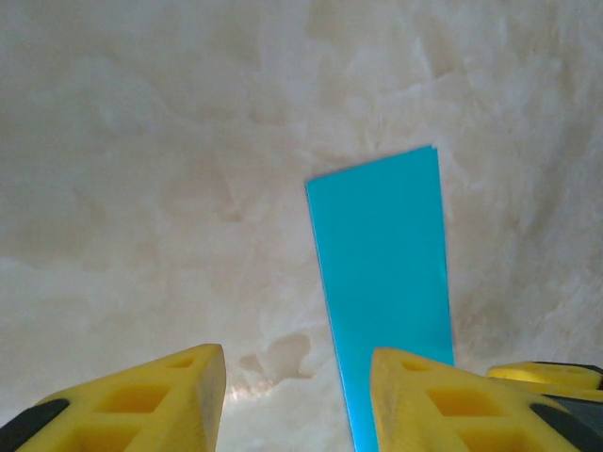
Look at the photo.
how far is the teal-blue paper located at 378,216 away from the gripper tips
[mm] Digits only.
130
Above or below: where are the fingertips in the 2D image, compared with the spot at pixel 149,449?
above
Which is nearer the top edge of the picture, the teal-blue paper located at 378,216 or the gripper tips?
the teal-blue paper located at 378,216
